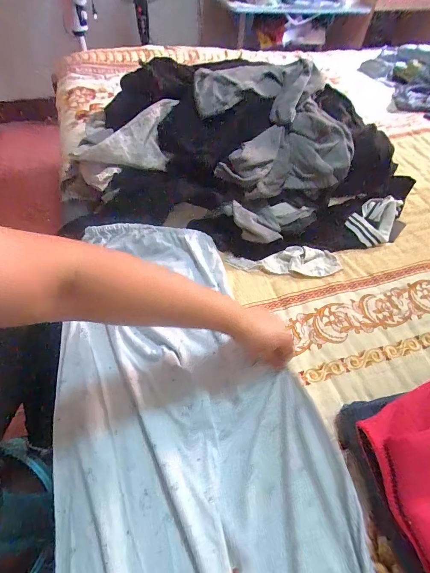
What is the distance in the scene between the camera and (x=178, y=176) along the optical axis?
683mm

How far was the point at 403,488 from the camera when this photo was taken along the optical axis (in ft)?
1.159

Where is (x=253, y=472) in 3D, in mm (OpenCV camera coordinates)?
(51, 243, 400)

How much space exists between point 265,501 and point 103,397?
10.67 inches

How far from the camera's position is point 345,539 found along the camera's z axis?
36.3 cm

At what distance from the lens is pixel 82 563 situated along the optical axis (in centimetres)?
36.1

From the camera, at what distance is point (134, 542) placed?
362 mm

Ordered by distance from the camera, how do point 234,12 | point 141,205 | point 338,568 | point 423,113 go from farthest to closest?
point 234,12 → point 423,113 → point 141,205 → point 338,568

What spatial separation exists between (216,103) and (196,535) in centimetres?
75.4

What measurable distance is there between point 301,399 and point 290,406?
0.060ft

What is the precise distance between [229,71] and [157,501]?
31.92 inches

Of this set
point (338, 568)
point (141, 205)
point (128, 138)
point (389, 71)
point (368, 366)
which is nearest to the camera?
point (338, 568)

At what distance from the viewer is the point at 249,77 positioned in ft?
2.218

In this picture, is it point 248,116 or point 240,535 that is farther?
point 248,116

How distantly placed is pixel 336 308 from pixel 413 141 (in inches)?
28.49

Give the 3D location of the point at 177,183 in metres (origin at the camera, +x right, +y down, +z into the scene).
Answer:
(-0.084, -0.230, 0.681)

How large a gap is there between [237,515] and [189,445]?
0.325 feet

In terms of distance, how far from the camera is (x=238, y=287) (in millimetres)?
612

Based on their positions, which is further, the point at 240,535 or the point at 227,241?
the point at 227,241

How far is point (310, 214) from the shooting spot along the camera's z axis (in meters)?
0.689

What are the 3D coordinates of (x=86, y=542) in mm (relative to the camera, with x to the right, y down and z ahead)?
(-156, 311, 371)

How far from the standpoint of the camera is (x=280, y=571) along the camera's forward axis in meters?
0.347

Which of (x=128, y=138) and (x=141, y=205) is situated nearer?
(x=128, y=138)
